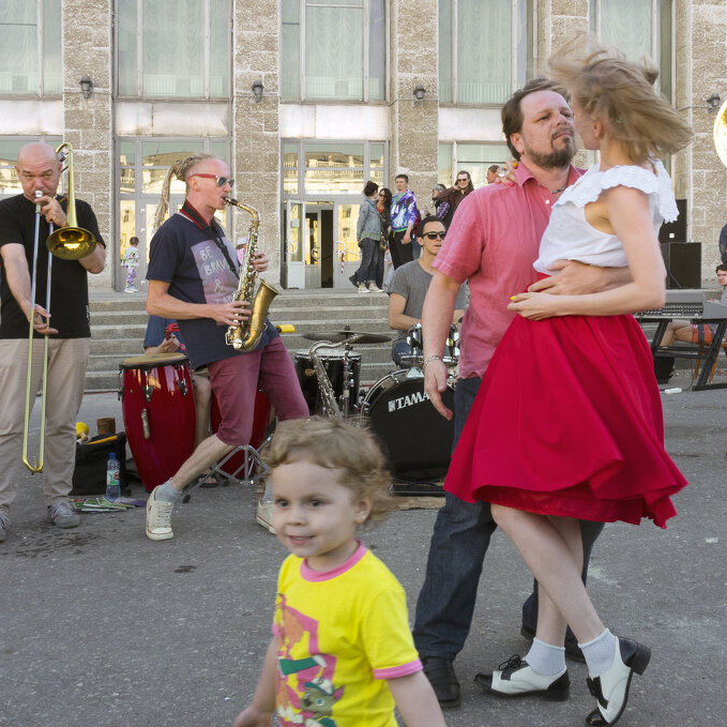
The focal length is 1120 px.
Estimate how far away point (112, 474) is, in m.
6.785
